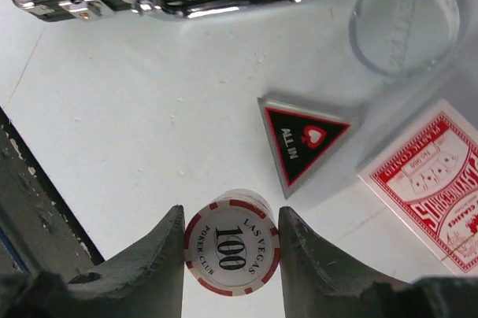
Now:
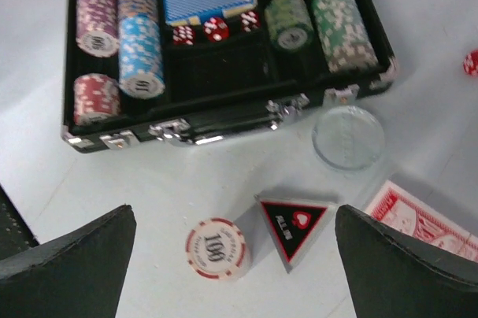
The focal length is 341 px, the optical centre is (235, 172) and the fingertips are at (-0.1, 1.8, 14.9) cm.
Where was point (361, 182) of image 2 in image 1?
[405, 94]
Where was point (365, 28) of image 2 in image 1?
out of view
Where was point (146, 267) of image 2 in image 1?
[129, 167]
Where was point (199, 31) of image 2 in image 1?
out of view
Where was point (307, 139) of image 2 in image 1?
[342, 23]
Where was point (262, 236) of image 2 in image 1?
[262, 150]
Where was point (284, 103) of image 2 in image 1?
out of view
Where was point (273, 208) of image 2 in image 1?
[280, 118]
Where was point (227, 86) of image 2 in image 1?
out of view
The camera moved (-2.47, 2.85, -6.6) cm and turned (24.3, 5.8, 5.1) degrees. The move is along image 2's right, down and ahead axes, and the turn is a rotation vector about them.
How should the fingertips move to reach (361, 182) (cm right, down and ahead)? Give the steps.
Same point in image 1: (405, 94)
Lens distortion: small
Corrected for the turn = (405, 94) rotated by (-24.3, -5.8, -5.1) degrees = (361, 228)
Shift in y = 228 - 182 = 46 px
Pixels from centre = 228 - 172 = 56 px
Depth = (focal length * move down - pixels from centre * move ahead) / shift = (341 * 2.85 - 56 * (-6.6)) / 46 = (971.85 - (-369.6)) / 46 = 1341.45 / 46 = 29.2 cm
Right of the camera ≈ 10.9 cm
Down from the camera ≈ 0.8 cm
From the fingertips = (right, down, depth) - fingertips = (10.9, 0.8, 29.2) - (-0.1, 1.8, 14.9) = (11.0, -1.0, 14.3) cm
Between the fingers? no
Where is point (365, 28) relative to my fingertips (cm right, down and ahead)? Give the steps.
Same point in image 1: out of view, so can't triangulate
Estimated depth ≈ 30.7 cm
Right of the camera ≈ 11.9 cm
Down from the camera ≈ -13.1 cm
From the fingertips = (right, down, depth) - fingertips = (11.9, -13.1, 30.7) - (-0.1, 1.8, 14.9) = (12.0, -14.9, 15.8) cm
Between the fingers? no
